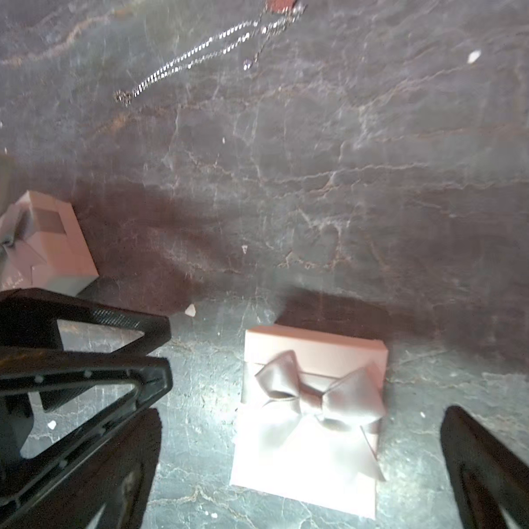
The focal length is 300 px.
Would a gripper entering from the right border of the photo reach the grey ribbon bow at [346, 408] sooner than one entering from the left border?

yes

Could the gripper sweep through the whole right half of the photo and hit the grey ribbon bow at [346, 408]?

yes

